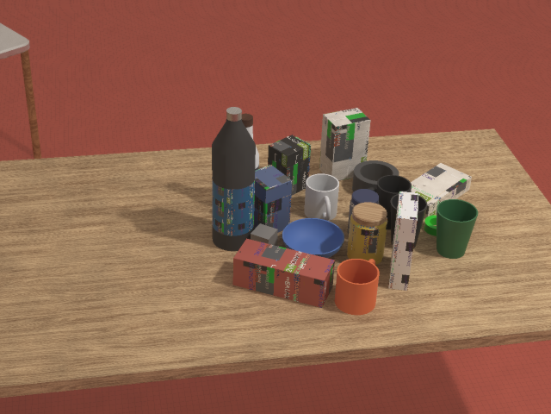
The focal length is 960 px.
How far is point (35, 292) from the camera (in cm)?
188.3
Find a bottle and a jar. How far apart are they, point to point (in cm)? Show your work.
Bottle: at (232, 183), depth: about 192.1 cm
Jar: at (368, 232), depth: about 193.0 cm
Offset in the image plane: about 29.0 cm
Depth offset = 193.0 - 192.1 = 0.9 cm
Total distance = sqrt(offset in the image plane^2 + depth offset^2) = sqrt(29.0^2 + 0.9^2) = 29.0 cm
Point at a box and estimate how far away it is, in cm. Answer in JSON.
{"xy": [440, 186], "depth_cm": 218.3}
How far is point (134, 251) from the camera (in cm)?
200.5
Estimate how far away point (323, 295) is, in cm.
185.6
